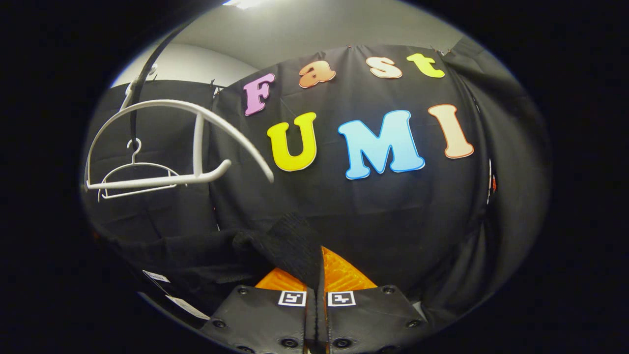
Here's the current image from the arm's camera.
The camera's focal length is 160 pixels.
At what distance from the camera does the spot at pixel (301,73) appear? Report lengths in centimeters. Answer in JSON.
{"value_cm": 76.3}
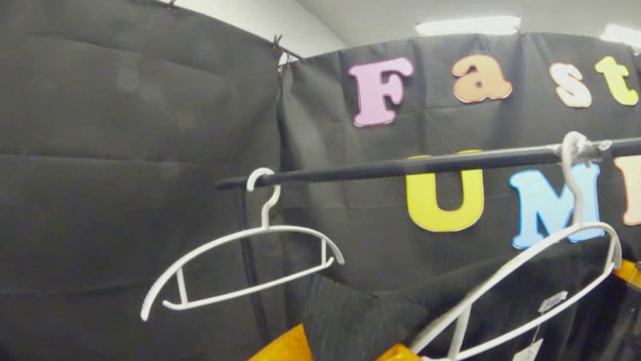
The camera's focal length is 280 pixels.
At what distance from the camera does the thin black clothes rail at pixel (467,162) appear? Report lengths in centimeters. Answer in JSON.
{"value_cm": 23.7}
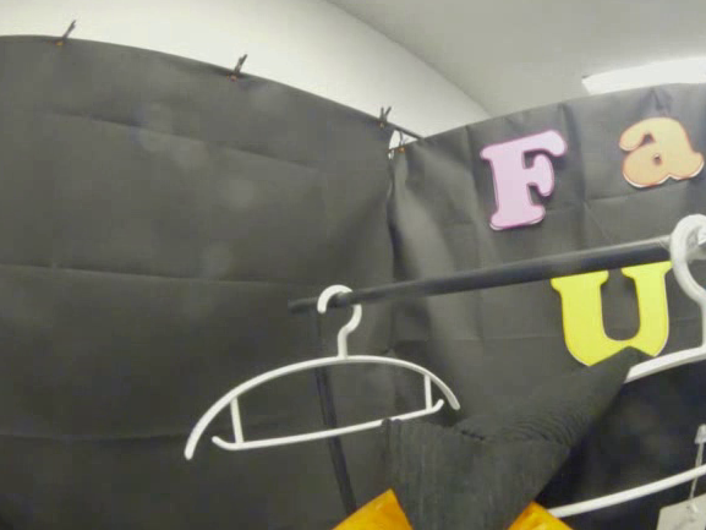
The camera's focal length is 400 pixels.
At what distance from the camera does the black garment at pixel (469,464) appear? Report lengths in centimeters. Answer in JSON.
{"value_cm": 10.3}
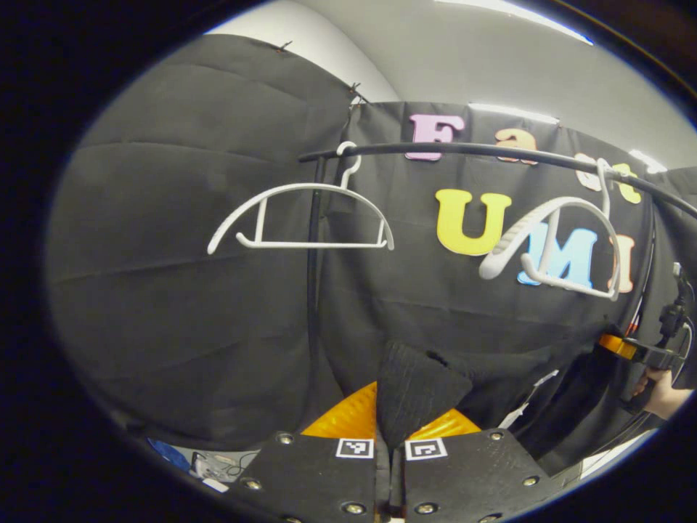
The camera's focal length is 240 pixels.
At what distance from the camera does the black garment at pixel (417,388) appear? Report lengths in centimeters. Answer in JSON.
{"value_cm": 9.8}
